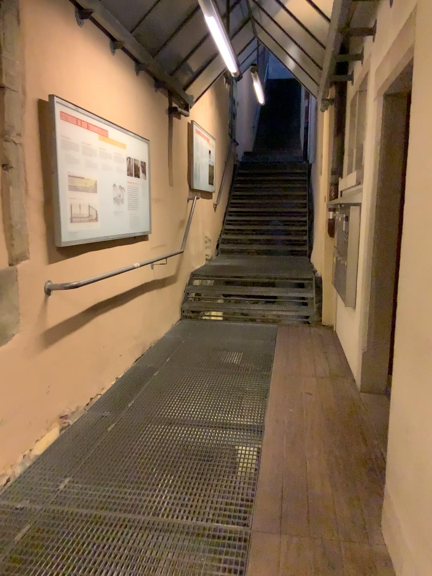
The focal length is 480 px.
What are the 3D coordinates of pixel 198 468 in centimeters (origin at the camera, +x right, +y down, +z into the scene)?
(-9, 97, 248)

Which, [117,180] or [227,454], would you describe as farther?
[117,180]

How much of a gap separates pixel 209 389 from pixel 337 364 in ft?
4.23

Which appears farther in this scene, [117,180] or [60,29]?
[117,180]

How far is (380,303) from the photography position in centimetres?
344

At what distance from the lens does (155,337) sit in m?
4.89

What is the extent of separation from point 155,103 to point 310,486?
388 cm

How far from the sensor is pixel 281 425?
2.99 m

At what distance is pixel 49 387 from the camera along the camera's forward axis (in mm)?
2883

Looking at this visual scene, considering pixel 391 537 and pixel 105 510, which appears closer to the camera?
pixel 391 537

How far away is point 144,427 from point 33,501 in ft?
2.82

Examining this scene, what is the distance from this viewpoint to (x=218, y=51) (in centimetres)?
344

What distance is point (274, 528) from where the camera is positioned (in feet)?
6.61

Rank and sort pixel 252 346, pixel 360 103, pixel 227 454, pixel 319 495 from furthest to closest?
pixel 252 346 → pixel 360 103 → pixel 227 454 → pixel 319 495

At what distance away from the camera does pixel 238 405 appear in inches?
130

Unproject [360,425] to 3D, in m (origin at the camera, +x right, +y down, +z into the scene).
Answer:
(0.91, 0.90, 2.99)

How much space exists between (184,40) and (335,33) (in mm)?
1283

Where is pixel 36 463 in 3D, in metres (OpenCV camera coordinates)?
(-0.93, 0.95, 2.48)

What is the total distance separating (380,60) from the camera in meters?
2.92

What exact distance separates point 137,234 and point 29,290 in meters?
1.68

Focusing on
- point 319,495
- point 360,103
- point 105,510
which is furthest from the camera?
point 360,103

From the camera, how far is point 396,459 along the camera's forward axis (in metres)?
1.73

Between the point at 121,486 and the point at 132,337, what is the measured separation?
80.6 inches
